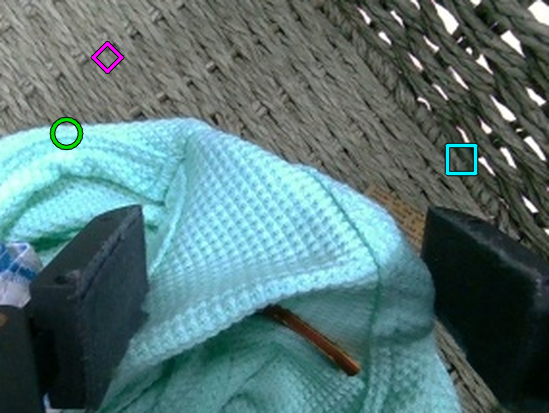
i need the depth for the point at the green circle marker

about 9.7 centimeters

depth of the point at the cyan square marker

about 14.2 centimeters

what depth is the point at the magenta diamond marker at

about 13.5 centimeters

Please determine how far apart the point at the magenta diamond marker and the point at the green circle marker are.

about 5.0 centimeters

